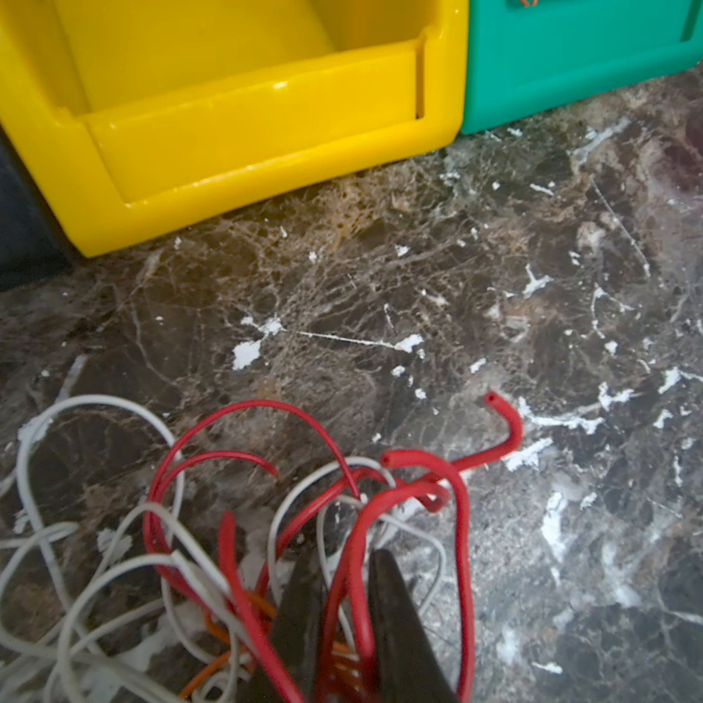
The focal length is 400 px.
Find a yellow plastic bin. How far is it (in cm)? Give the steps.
Position in the image: (174, 111)
Opposite edges: (3, 128), (459, 128)
Size in pixels = 459 − 3 = 456 px
Physical size ≈ 11.8 cm
Distance from the camera = focal length × physical size / size in pixels = 400 × 11.8 / 456 = 10.4 cm
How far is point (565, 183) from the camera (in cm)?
16.8
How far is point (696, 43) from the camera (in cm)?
15.1
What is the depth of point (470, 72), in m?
0.120
